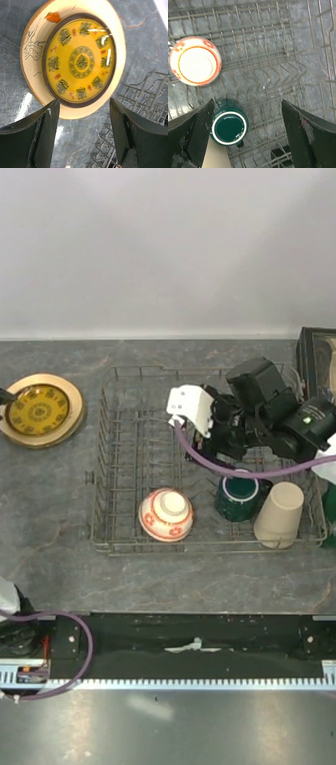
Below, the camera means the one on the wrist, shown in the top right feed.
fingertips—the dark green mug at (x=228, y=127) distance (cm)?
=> 14.7 centimeters
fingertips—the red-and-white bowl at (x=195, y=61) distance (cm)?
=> 16.9 centimeters
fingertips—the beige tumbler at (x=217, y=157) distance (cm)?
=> 17.8 centimeters
